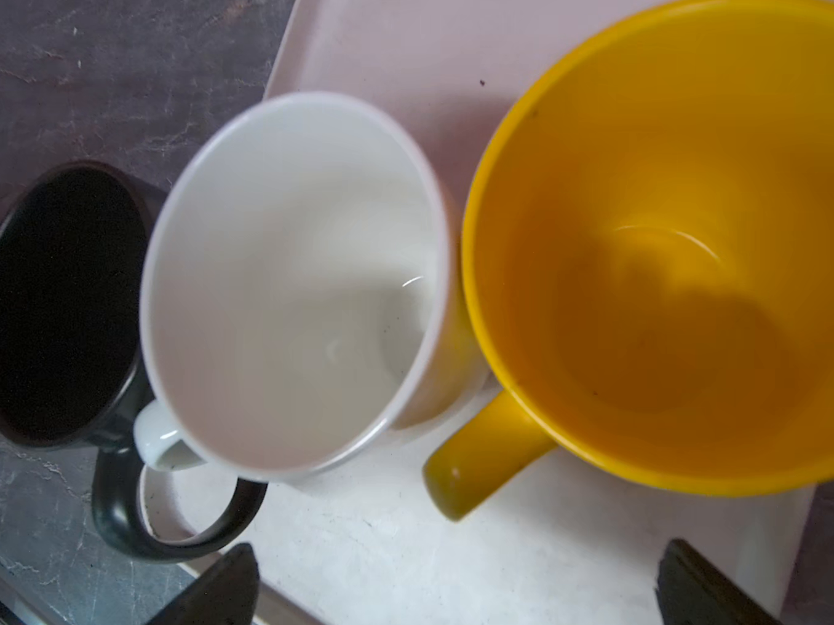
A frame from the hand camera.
My fingers reach the yellow cup @ 654,276 once I move 7.0 cm to the right, 4.1 cm up and 7.1 cm forward.
The lateral correction needed for the black cup @ 60,378 is to the left.
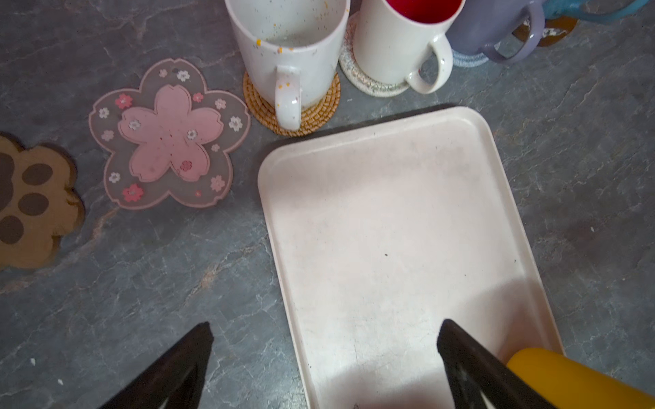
My fingers reach the pink flower coaster @ 169,128 once I move 15.9 cm to the left, 4.5 cm up and 18.7 cm forward.
The lateral correction needed for the white cup @ 394,43 is to the right.
